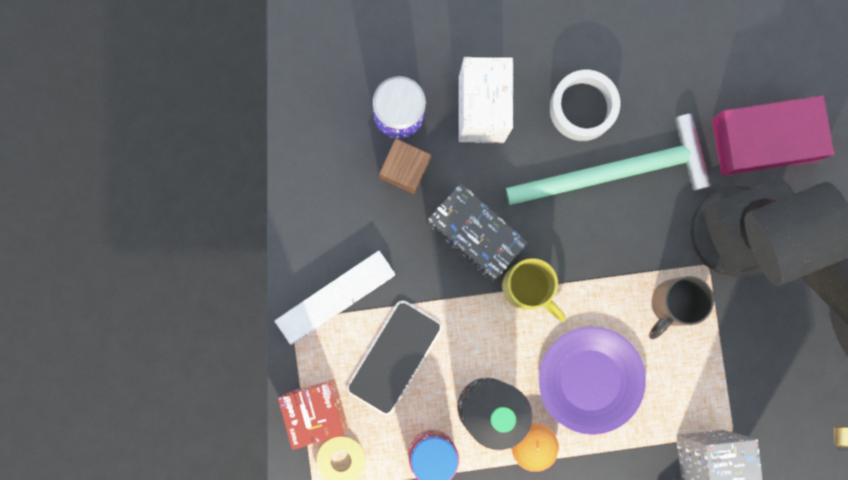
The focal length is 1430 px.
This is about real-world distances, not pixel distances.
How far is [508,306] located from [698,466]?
0.360 meters

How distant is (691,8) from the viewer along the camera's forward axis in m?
2.144

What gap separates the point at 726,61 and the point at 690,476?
0.618 meters

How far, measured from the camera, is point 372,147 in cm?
211.9

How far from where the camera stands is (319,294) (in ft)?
6.778

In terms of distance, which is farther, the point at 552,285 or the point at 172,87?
the point at 172,87

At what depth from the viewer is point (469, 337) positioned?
2.101 metres

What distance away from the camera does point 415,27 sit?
2.132 metres

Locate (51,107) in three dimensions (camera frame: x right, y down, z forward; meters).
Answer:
(-0.748, -0.266, 2.870)

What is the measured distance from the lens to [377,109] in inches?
79.20

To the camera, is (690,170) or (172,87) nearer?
(690,170)

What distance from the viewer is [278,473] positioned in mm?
2084

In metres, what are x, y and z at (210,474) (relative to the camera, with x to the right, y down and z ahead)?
(-0.423, 0.464, 2.828)

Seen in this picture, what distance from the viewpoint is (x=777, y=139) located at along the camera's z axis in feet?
6.738

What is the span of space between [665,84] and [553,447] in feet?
1.855

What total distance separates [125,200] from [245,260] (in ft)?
0.882
